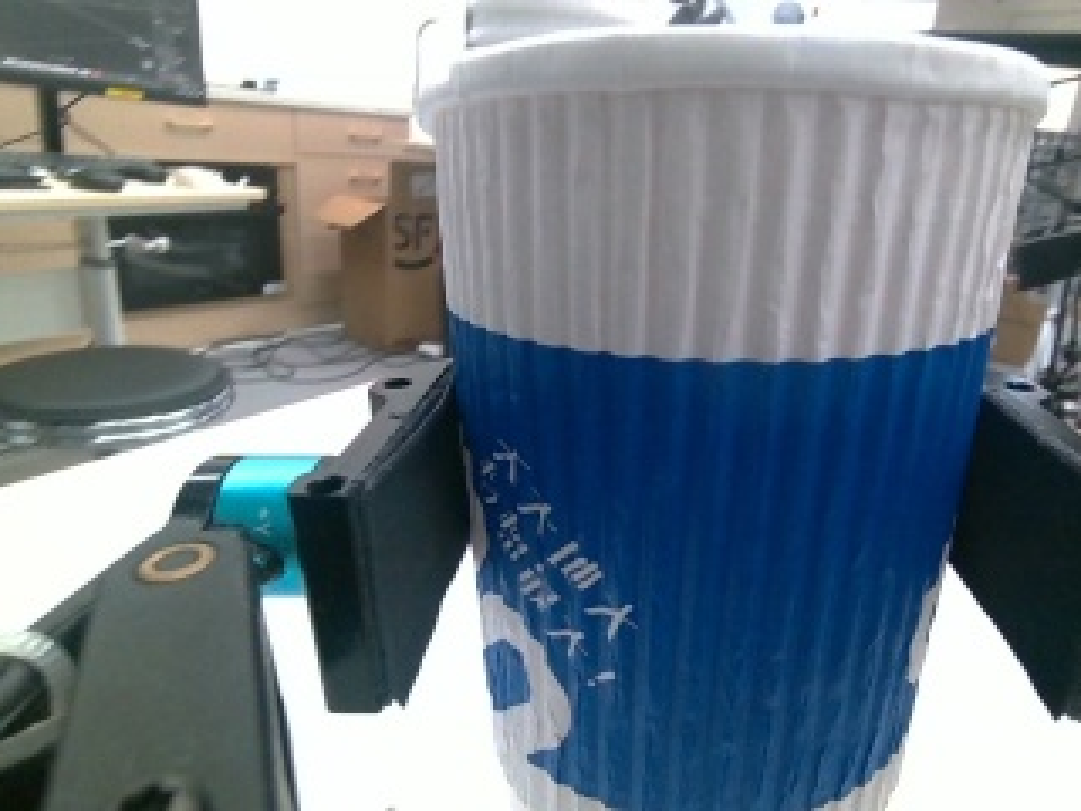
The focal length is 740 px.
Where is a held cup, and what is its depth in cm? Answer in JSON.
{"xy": [727, 424], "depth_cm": 6.7}
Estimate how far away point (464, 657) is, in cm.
26.2
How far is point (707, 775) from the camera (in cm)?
7.9
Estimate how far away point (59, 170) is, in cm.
134.1
